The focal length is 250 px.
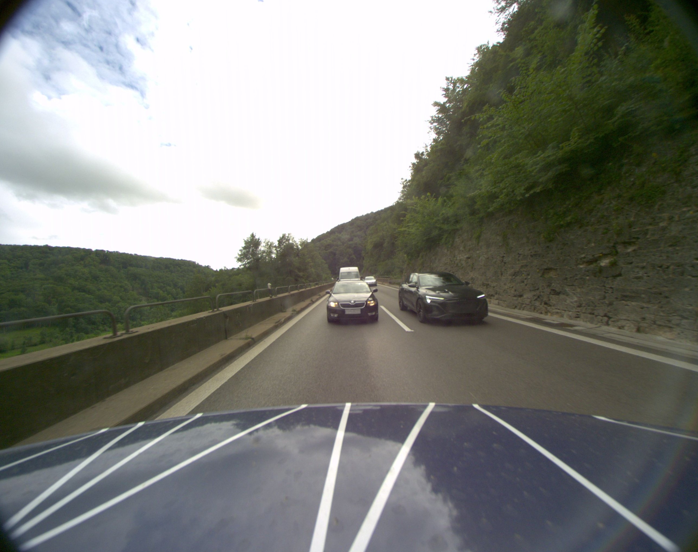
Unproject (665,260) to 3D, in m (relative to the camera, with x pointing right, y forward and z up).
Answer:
(6.63, 5.20, 0.33)

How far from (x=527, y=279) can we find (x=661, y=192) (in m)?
4.06

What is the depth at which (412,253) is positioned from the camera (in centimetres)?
2663

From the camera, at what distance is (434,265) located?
781 inches

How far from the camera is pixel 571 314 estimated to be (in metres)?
7.04

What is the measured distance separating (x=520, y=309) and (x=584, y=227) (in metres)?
3.24

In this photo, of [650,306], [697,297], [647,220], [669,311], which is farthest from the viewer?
[647,220]

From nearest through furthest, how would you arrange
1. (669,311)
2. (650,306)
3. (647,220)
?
1. (669,311)
2. (650,306)
3. (647,220)

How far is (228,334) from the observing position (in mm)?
6213

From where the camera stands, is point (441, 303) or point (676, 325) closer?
point (676, 325)

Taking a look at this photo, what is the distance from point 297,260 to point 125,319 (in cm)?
7541

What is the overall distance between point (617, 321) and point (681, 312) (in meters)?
1.18

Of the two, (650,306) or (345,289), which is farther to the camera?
(345,289)

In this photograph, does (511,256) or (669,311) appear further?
(511,256)

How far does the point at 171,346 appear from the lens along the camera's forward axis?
4.30m

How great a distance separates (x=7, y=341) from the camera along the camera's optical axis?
242cm

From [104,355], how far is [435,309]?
833cm

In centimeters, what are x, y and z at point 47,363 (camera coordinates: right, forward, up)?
(-355, 290, -103)

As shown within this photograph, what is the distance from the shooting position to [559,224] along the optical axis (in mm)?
7955

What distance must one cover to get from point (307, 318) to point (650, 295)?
979 centimetres

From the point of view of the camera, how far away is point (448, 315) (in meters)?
9.36

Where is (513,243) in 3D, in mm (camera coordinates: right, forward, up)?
(6867, 10381, 1352)

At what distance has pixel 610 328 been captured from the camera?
5890 millimetres
